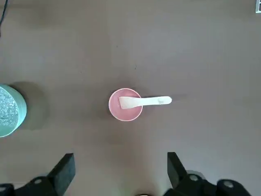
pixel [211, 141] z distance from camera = 63 centimetres.
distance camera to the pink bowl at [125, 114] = 59 centimetres.
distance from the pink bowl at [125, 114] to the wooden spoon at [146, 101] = 10 centimetres.
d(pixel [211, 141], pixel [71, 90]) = 59 centimetres.
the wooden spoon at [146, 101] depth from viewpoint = 53 centimetres.
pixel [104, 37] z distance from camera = 56 centimetres.
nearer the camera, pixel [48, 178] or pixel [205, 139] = Pixel [48, 178].
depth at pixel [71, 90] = 61 centimetres.
